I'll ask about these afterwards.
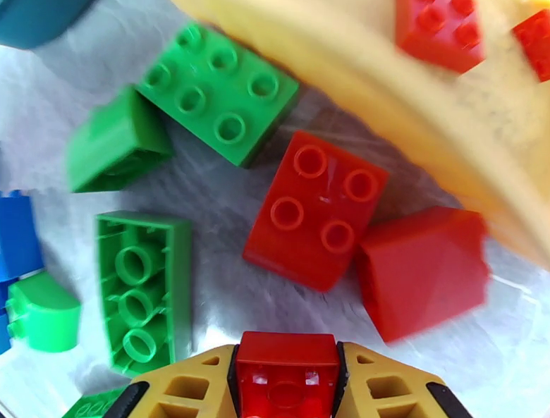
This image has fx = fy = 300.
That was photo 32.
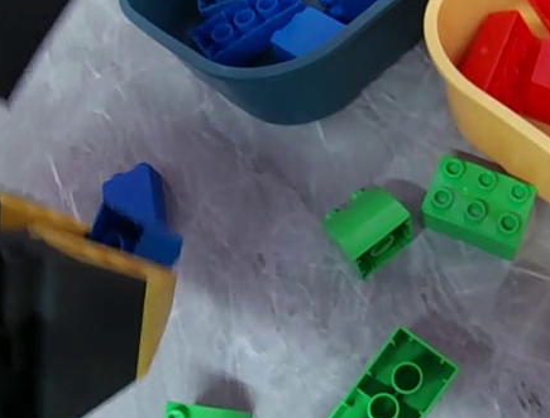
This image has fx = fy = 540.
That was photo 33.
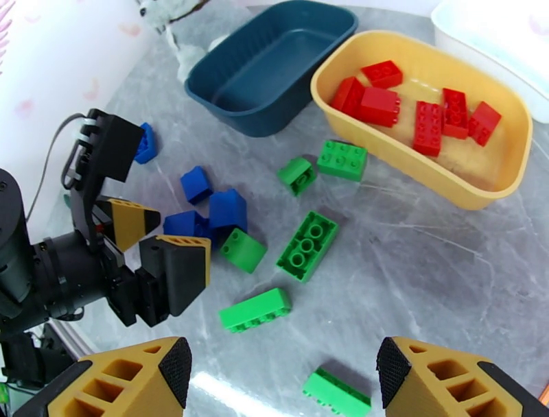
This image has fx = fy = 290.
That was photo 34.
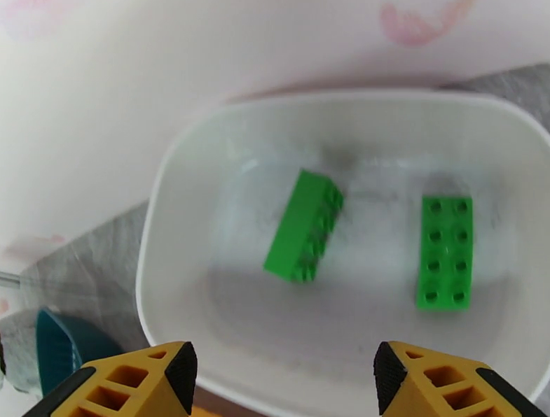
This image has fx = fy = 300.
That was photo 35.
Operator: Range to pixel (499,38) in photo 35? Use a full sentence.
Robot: Pixel (499,38) in photo 35 has a depth from the camera of 12.6 cm.
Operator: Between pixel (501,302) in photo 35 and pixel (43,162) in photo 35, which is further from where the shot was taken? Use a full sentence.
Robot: Of the pair pixel (43,162) in photo 35 and pixel (501,302) in photo 35, the one farther out is pixel (43,162) in photo 35.
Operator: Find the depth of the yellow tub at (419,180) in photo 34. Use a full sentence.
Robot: The estimated depth of the yellow tub at (419,180) in photo 34 from the camera is 27.2 cm.
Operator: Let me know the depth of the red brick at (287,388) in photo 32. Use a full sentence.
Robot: Relative to the camera, the red brick at (287,388) in photo 32 sits at a depth of 7.2 cm.
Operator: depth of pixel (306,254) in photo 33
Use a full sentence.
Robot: The estimated depth of pixel (306,254) in photo 33 from the camera is 26.0 cm.
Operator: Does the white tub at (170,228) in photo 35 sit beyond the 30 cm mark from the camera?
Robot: no
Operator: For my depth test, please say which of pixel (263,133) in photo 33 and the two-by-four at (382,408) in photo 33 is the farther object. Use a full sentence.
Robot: Between pixel (263,133) in photo 33 and the two-by-four at (382,408) in photo 33, the greater distance from the camera belongs to pixel (263,133) in photo 33.
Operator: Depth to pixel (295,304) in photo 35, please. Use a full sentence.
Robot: The scene depth at pixel (295,304) in photo 35 is 18.9 cm.
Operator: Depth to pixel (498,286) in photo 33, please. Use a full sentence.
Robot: From the look of it, pixel (498,286) in photo 33 is 22.8 cm from the camera.
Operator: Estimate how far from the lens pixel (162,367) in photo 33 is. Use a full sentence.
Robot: The distance between the lens and pixel (162,367) in photo 33 is 25.7 cm.
